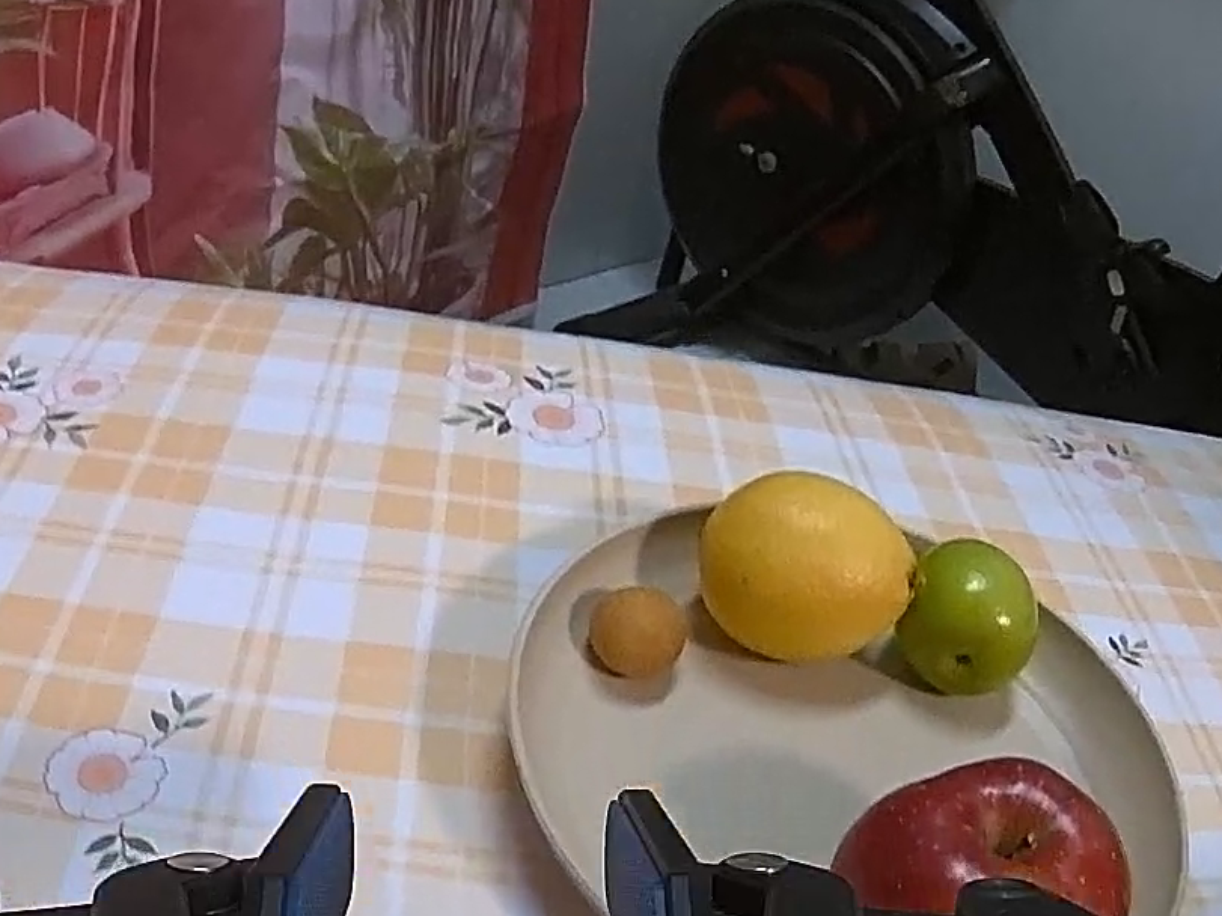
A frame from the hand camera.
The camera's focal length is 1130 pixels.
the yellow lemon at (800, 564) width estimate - 2.4 inches.
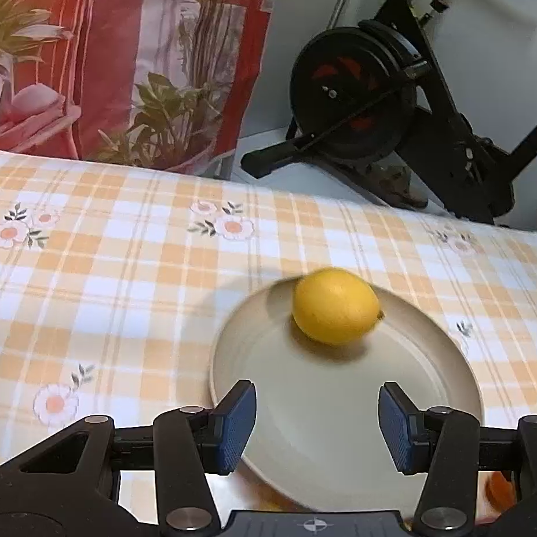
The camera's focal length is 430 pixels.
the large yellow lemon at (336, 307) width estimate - 2.3 inches.
